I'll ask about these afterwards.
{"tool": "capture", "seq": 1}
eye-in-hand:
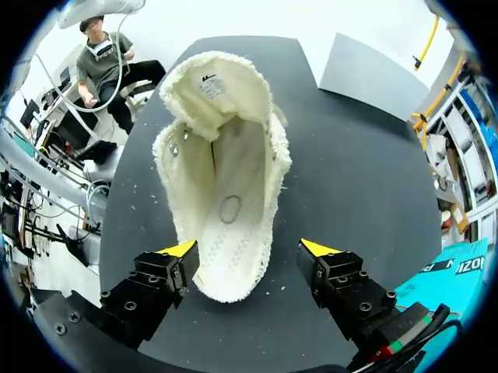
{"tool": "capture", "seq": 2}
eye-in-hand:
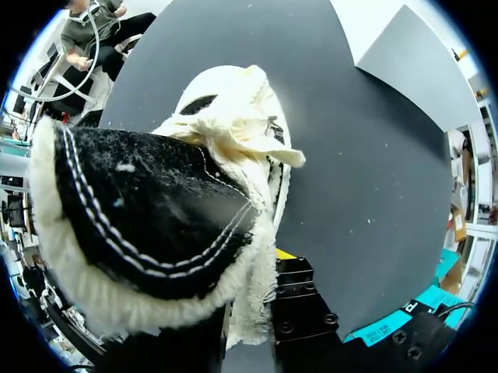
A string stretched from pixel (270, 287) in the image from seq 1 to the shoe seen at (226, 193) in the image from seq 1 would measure 12 centimeters.
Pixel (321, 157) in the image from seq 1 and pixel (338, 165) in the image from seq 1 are 3 centimeters apart.
